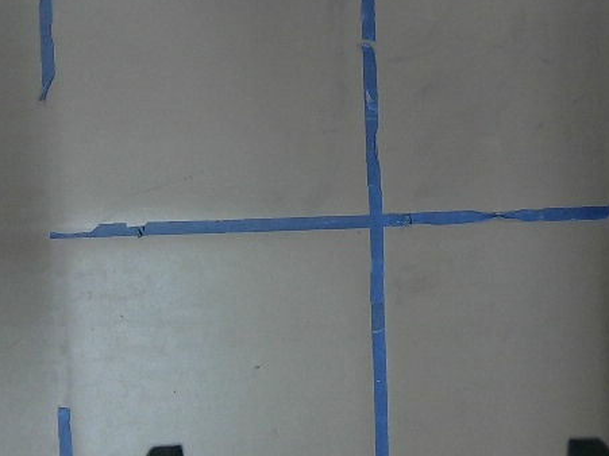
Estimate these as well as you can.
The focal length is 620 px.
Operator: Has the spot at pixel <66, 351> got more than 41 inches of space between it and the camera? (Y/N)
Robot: N
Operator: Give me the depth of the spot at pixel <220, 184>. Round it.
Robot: around 19 inches
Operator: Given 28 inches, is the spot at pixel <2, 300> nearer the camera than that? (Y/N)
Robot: Y
